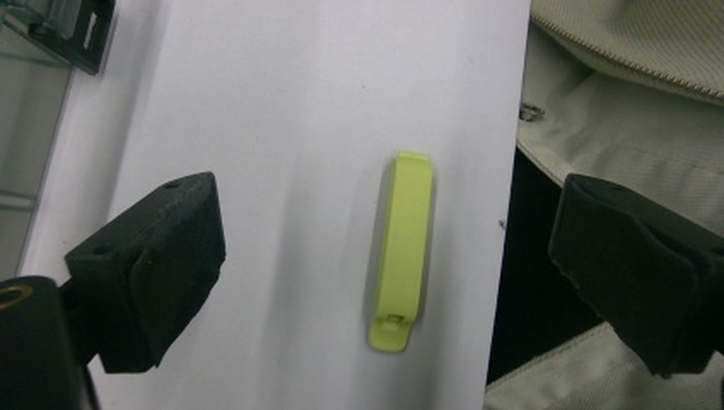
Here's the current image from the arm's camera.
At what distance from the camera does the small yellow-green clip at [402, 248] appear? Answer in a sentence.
From the look of it, the small yellow-green clip at [402, 248] is 12.4 centimeters from the camera.
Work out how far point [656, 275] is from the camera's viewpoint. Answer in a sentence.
The distance between the camera and point [656, 275] comes out to 6.7 centimeters.
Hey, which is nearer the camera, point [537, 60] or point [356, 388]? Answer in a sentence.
In this photo, of point [537, 60] and point [356, 388], the one closer to the camera is point [356, 388].
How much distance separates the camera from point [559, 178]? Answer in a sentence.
The z-distance from the camera to point [559, 178] is 18.0 centimeters.
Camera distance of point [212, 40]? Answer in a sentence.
The camera sees point [212, 40] at a depth of 13.3 centimeters.
